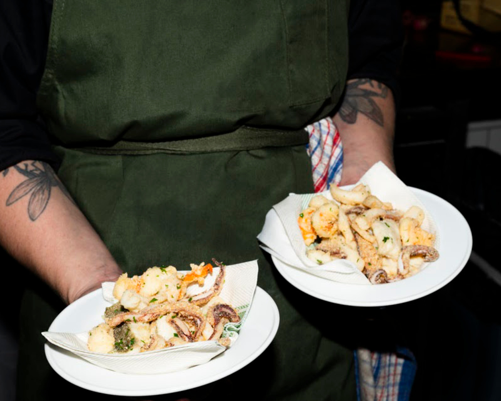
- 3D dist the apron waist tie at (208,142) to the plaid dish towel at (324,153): 0.17 m.
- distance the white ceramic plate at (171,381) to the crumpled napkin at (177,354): 0.03 m.
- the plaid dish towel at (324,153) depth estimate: 1.25 m.
